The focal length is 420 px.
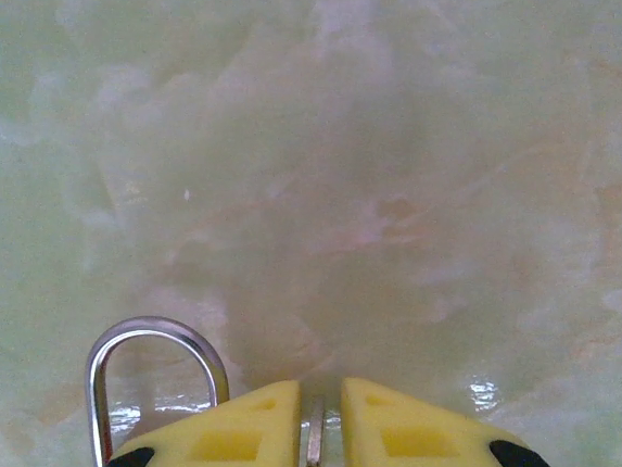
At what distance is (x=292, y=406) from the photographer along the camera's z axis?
0.074 metres

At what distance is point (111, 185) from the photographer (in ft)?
0.292

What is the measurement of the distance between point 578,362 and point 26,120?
0.418 feet

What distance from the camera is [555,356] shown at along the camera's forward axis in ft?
0.293

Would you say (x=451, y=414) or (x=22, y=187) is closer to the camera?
(x=451, y=414)

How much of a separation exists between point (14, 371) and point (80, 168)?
0.173 ft

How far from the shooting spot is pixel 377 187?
0.279 ft

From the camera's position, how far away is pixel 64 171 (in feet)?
0.293

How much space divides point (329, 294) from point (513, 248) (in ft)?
0.128

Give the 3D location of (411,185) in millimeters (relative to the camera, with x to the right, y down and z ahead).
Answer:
(20, -10, 84)

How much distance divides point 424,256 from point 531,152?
29 millimetres

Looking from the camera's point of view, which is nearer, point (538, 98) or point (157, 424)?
point (538, 98)

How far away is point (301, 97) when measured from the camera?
0.271 feet

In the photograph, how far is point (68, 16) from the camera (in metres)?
0.083

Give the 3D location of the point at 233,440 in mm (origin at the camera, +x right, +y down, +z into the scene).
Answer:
(-12, 33, 66)

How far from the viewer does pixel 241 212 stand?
8.8 centimetres

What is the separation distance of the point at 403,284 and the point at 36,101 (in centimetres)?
8.5

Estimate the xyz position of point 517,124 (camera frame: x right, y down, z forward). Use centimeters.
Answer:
(4.0, -2.1, 8.1)

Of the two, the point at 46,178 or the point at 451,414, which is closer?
the point at 451,414

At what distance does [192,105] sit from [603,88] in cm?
7.9

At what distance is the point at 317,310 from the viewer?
9.1 cm
